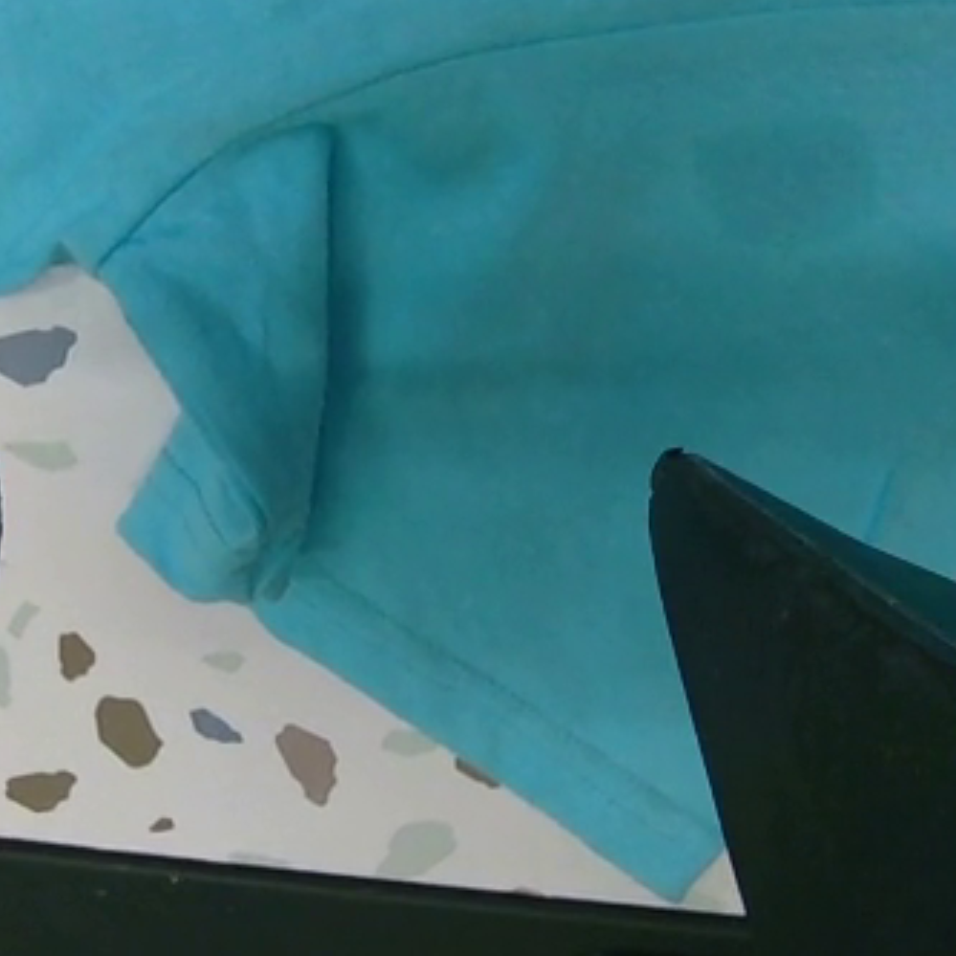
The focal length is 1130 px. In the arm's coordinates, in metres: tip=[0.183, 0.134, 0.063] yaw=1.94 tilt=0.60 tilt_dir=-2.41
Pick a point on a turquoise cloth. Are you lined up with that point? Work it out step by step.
Turquoise cloth: at (549, 64)
Going straight down, the gripper lands at: (397, 354)
Gap right in the picture: about 0.024 m
Gap up in the picture: about 0.051 m
Picture right, in the arm's axes = (cos(yaw), sin(yaw)) = (cos(1.94), sin(1.94)) = (-0.361, 0.933)
Picture up, in the arm's axes = (-sin(yaw), cos(yaw)) = (-0.933, -0.361)
Move = gap right * picture right + gap up * picture up = 0.024 * (-0.361, 0.933) + 0.051 * (-0.933, -0.361) = (-0.056, 0.004) m
Goal = tip + move = (0.183, 0.134) + (-0.056, 0.004) = (0.127, 0.138) m
Distance to move = sqrt((-0.056)^2 + 0.004^2) = 0.056 m
Lined up (within 0.02 m)? 0.056 >= 0.02, so no
